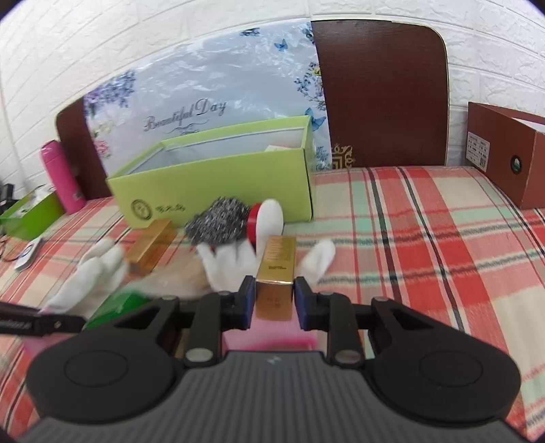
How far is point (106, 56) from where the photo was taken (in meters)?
0.352

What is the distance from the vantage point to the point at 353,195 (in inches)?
12.40

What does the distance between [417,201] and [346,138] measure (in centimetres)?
15.5

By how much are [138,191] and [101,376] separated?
0.991 ft

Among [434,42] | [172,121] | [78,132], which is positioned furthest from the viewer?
[78,132]

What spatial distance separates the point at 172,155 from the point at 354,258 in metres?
0.365

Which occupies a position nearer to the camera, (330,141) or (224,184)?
(224,184)

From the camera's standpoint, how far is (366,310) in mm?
88

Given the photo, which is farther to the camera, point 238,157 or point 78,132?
point 78,132

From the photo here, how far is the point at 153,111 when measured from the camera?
39.1 centimetres

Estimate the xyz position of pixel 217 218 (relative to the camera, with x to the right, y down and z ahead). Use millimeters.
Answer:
(-54, -2, 243)

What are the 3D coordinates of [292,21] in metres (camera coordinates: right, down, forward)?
(0.029, -0.298, 0.295)

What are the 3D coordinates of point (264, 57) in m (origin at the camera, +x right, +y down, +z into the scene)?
(-0.012, -0.243, 0.321)

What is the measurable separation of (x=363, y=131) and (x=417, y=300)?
10.89 inches

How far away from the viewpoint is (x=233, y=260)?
0.241 meters

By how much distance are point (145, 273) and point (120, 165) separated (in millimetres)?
332

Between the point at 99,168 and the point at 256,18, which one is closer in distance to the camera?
the point at 256,18

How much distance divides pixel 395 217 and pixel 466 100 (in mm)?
287

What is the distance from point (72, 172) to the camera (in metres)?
0.484

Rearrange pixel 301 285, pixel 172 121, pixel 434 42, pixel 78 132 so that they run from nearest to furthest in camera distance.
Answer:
pixel 301 285 → pixel 434 42 → pixel 172 121 → pixel 78 132

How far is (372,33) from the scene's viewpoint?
0.897ft

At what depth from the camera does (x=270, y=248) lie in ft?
0.496

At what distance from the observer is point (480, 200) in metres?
0.249
